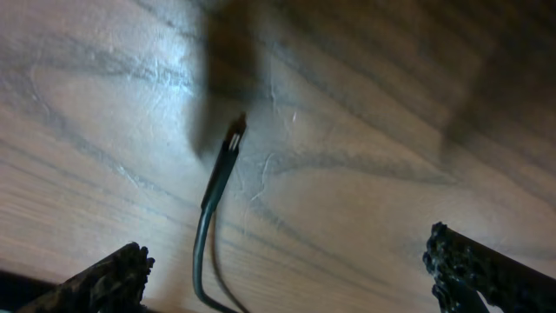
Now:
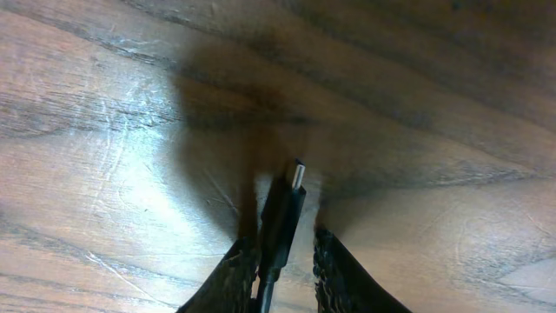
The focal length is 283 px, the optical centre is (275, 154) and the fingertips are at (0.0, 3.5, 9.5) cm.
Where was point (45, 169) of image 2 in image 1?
[103, 99]
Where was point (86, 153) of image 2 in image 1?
[135, 93]
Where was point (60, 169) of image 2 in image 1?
[113, 101]
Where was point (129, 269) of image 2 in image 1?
[145, 184]
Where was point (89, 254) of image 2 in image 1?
[119, 166]
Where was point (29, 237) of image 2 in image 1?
[80, 145]
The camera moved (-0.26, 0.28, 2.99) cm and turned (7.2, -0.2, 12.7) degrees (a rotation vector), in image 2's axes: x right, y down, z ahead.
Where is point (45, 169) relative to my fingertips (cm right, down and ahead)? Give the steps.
In image 1: (103, 99)
Lens distortion: small
With the camera's turn undone = (103, 99) rotated by (-7.2, 0.2, -12.7) degrees = (102, 173)
Disparity in x = 102 − 45 = 57 px
Pixels from centre = 102 − 275 = -173 px
Depth = (focal length × move right − pixels from centre × move ahead) / disparity = (283 × (-0.26) − (-173) × 2.99) / 57 = (-73.58 − (-517.27)) / 57 = 443.69 / 57 = 7.8 cm
Right of the camera = (x − centre x) × depth / focal length = (45 − 275) × 7.8 / 283 = -6.3 cm
Down from the camera = (y − centre y) × depth / focal length = (169 − 154) × 7.8 / 283 = 0.4 cm
From the fingertips = (right, down, depth) − fingertips = (-6.3, 0.4, 7.8) − (0.0, 3.5, 9.5) = (-6.3, -3.1, -1.7) cm
Would closing now pinch that exact spot? no
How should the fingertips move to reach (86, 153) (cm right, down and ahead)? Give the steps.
In image 1: (135, 93)
Lens distortion: small
With the camera's turn undone = (135, 93) rotated by (-7.2, 0.2, -12.7) degrees = (132, 161)
Disparity in x = 132 − 86 = 46 px
Pixels from centre = 132 − 275 = -143 px
Depth = (focal length × move right − pixels from centre × move ahead) / disparity = (283 × (-0.26) − (-143) × 2.99) / 46 = (-73.58 − (-427.57)) / 46 = 353.99 / 46 = 7.7 cm
Right of the camera = (x − centre x) × depth / focal length = (86 − 275) × 7.7 / 283 = -5.1 cm
Down from the camera = (y − centre y) × depth / focal length = (153 − 154) × 7.7 / 283 = 0.0 cm
From the fingertips = (right, down, depth) − fingertips = (-5.1, 0.0, 7.7) − (0.0, 3.5, 9.5) = (-5.1, -3.5, -1.8) cm
Would closing now pinch that exact spot? no
